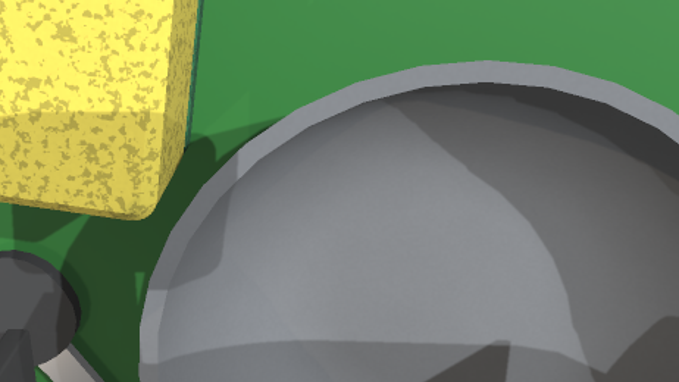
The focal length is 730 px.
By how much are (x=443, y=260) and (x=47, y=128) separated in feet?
0.246

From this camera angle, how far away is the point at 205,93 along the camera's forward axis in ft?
0.423

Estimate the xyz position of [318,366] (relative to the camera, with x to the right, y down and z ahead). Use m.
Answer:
(-0.004, 0.035, 0.146)

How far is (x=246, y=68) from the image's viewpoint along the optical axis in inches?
5.02

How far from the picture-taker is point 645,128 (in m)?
0.106

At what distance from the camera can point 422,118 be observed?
0.119 meters

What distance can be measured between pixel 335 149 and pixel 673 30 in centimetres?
6.2

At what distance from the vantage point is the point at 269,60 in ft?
0.417

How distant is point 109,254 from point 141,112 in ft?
0.172

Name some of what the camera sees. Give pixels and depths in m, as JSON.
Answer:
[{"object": "bowl", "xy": [468, 271], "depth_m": 0.139}, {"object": "key", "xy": [47, 319], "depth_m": 0.142}]

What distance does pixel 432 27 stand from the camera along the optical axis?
125mm

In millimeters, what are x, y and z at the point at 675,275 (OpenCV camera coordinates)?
(58, 15, 129)

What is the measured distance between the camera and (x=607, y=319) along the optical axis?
5.54 inches

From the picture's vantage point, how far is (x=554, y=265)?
13.9 cm
